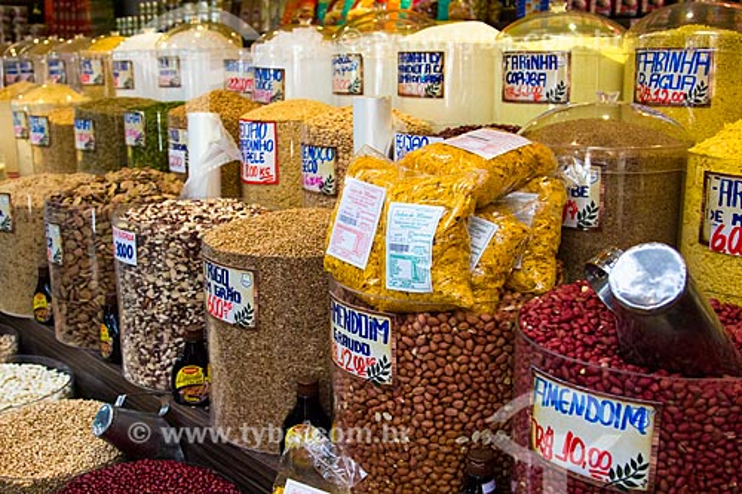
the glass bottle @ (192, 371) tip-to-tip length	0.17 m.
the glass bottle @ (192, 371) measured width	0.08 m.
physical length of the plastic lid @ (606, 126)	0.30 m.
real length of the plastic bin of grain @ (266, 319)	0.46 m.
